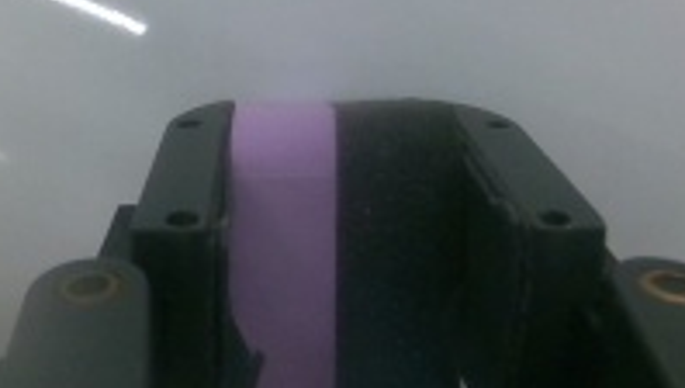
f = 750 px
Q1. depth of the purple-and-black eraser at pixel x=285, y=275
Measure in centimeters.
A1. Around 9.2 cm.

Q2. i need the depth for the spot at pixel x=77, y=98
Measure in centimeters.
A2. Around 13.4 cm.

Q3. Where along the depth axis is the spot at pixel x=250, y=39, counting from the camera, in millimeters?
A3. Around 130 mm.

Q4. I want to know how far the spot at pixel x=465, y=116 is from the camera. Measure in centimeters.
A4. Around 11.4 cm.

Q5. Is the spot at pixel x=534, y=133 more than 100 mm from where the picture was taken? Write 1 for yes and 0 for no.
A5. 1

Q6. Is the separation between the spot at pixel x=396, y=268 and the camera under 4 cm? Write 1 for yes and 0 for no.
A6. 0

